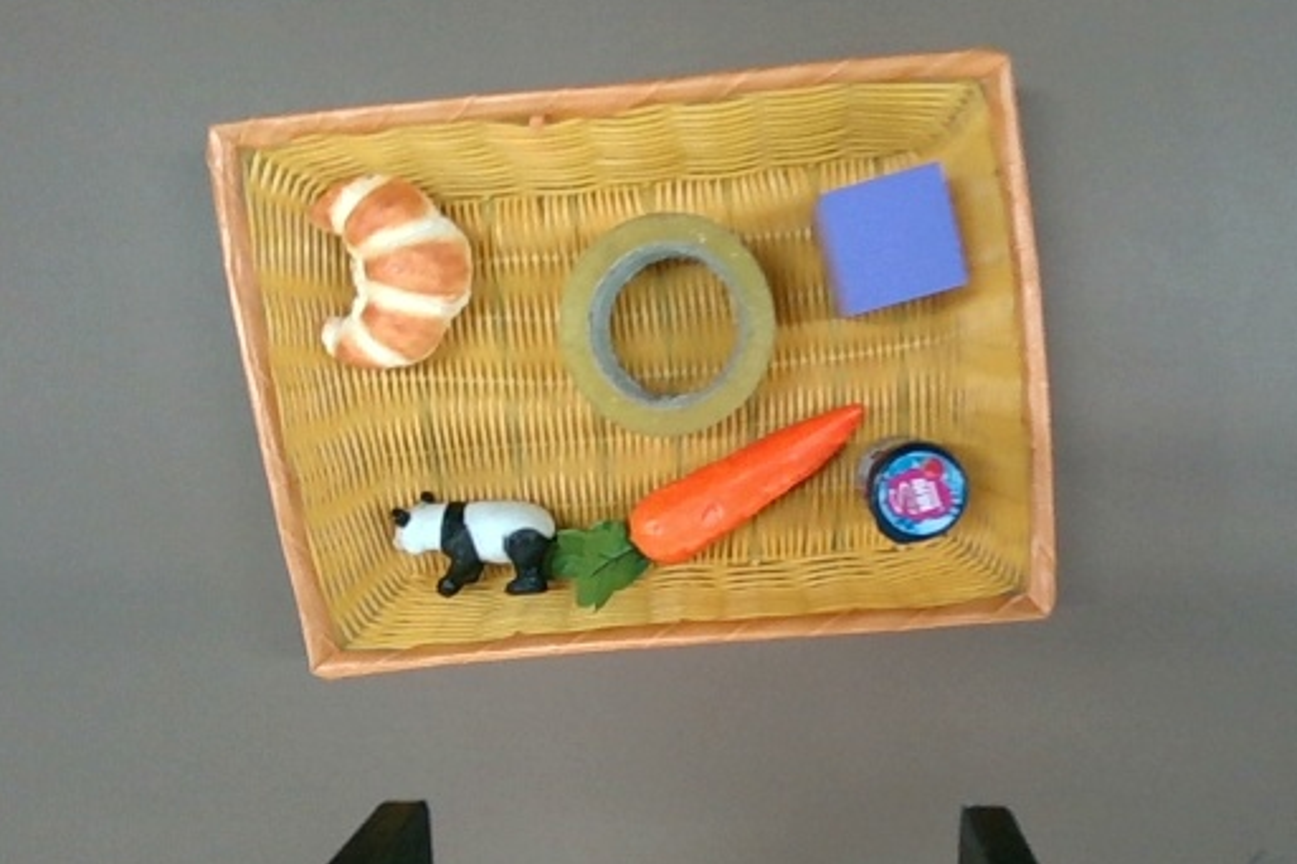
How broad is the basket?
The width across the basket works out to 27.7 centimetres.
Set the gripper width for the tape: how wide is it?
The breadth of the tape is about 10.8 centimetres.
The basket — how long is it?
A ruler laid along the basket would read about 39.5 centimetres.
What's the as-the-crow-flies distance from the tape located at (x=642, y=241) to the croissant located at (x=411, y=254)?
The tape located at (x=642, y=241) and the croissant located at (x=411, y=254) are 11.7 centimetres apart.
